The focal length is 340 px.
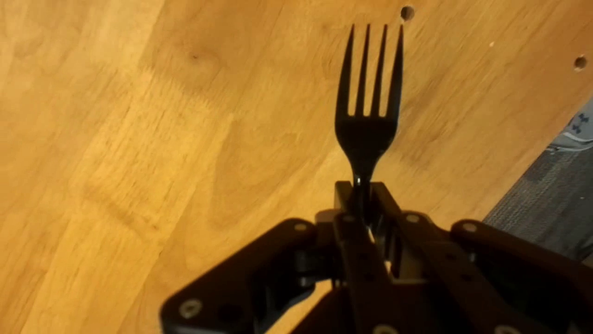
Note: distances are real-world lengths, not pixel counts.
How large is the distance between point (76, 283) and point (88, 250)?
0.037 m

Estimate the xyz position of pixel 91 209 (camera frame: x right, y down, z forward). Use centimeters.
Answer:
(-16.8, 3.3, 27.6)

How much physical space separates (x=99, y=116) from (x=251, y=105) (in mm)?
112

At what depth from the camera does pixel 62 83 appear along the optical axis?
0.797 ft

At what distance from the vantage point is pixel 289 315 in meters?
0.317

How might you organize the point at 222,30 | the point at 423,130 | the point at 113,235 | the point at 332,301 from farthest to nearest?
the point at 113,235 → the point at 423,130 → the point at 222,30 → the point at 332,301

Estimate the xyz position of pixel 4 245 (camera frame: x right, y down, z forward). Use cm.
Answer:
(-24.6, 6.4, 28.6)

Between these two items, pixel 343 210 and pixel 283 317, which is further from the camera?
pixel 283 317

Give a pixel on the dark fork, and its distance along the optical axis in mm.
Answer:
(367, 131), 157 mm

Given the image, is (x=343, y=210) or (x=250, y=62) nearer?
(x=343, y=210)

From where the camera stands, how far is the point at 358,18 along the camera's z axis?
0.232 metres

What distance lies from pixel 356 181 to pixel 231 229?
0.156 meters

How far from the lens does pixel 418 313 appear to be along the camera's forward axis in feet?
0.278

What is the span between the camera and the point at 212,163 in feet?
0.873

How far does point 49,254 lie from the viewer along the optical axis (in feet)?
0.949

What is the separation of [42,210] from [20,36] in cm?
13.2

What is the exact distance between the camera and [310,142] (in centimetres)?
26.2

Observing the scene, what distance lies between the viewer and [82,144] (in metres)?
0.258
